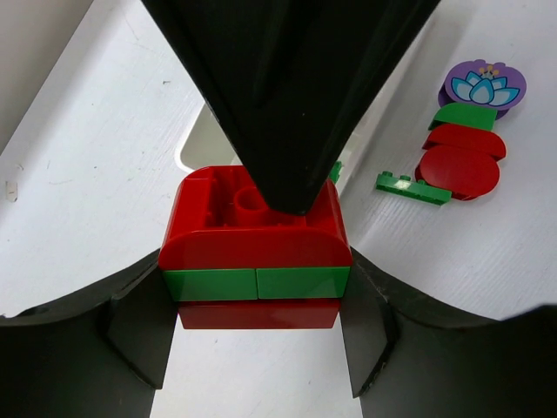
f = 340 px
Depth of the thin green plate at (413, 188) from the viewer? No need to be exact. -> 30cm.
If you measured straight from the point at (151, 114) to the thin green plate at (413, 188) with a ruler, what would you get? No need to be exact. -> 31cm.
camera to the point at (292, 28) longer than camera to the point at (474, 95)? Return a boolean. -> False
what depth is the point at (28, 77) at
No need to be exact. -> 45cm.
What distance separates the point at (80, 81) from the camera? No need to be exact. -> 45cm.
In the actual world, the point at (80, 81) is how far from the point at (292, 28)? No need to be exact. -> 48cm.
which is nearer, the point at (151, 114) or the point at (556, 139) -> The point at (556, 139).
what is distance of the point at (91, 109) to the camera
No need to be exact. -> 44cm.
